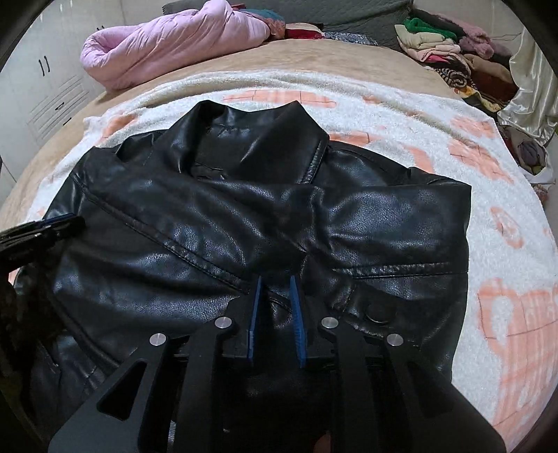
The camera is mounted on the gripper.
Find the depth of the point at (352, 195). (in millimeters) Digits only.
124
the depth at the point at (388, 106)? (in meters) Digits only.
0.272
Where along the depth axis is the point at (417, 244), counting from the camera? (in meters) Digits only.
0.103
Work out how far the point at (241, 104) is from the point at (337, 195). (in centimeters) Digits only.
24.8
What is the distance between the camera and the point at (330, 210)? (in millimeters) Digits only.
121
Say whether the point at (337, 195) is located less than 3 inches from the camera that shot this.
No.
